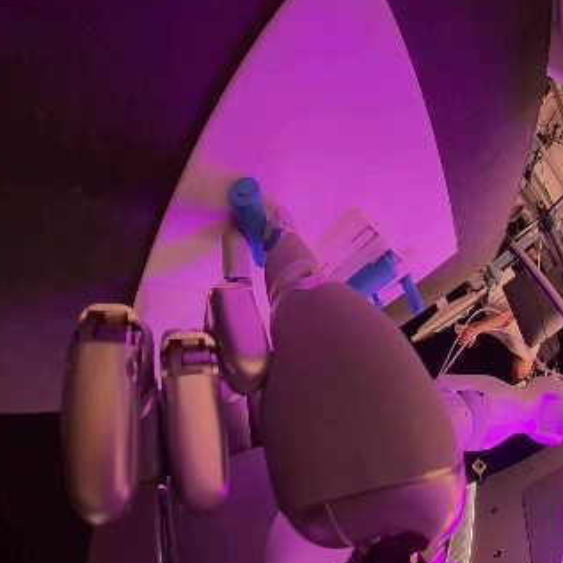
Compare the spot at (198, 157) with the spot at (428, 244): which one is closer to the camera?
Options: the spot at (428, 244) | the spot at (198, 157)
the spot at (198, 157)
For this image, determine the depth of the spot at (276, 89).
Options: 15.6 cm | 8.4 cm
8.4 cm
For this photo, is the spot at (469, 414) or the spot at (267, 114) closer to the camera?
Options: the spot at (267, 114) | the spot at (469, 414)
the spot at (267, 114)
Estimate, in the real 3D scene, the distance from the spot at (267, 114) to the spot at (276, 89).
0.9 cm
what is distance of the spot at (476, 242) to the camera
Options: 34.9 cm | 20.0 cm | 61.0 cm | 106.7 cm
34.9 cm
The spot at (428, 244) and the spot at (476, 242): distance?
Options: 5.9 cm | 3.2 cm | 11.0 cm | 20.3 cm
20.3 cm
